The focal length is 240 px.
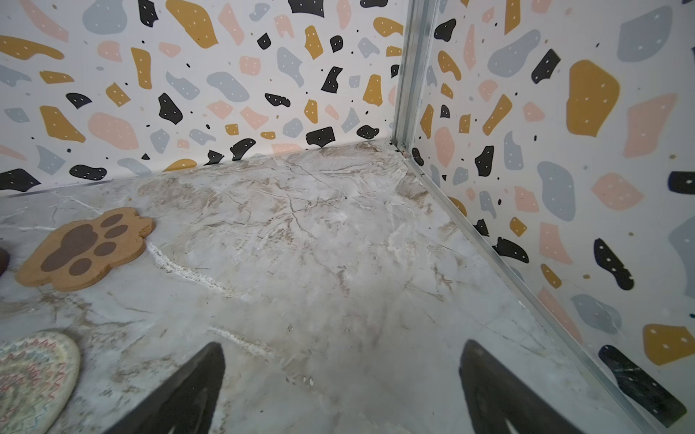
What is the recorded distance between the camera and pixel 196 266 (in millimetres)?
274

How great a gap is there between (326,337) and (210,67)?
0.40m

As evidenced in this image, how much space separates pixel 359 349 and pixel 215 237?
213 mm

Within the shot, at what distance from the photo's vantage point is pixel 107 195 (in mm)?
364

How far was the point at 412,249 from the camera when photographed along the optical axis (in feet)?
0.95

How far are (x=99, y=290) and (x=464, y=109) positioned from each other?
0.50 meters

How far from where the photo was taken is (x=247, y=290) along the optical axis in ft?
0.83

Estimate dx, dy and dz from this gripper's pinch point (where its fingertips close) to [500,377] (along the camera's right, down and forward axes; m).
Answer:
(0.048, -0.005, -0.021)

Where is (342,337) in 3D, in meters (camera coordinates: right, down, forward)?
(0.000, 0.103, 0.218)

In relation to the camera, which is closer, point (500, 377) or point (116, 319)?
point (500, 377)

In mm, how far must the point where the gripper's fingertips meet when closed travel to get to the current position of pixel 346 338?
135

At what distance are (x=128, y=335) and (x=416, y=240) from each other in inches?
11.98

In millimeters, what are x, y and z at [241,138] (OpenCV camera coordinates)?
(-186, -132, 448)

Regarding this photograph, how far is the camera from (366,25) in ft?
1.30

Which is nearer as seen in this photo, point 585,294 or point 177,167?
point 585,294

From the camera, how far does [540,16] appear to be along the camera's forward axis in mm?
244

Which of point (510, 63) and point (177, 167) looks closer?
point (510, 63)

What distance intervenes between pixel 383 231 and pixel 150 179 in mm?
377

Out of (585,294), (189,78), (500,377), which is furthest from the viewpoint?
(189,78)

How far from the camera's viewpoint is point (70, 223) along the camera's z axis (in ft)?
1.03

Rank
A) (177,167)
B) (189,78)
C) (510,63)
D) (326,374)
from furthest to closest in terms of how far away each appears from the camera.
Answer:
1. (177,167)
2. (189,78)
3. (510,63)
4. (326,374)

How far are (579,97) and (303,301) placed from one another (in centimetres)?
31.7

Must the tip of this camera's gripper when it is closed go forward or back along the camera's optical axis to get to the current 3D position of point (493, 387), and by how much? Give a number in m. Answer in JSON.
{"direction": "back", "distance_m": 0.020}

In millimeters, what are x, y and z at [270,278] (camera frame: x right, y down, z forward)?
(-77, 64, 262)

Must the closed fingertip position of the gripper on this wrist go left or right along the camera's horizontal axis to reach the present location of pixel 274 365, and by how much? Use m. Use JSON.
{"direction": "left", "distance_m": 0.056}

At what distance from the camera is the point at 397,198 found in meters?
0.35

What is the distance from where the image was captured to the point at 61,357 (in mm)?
202
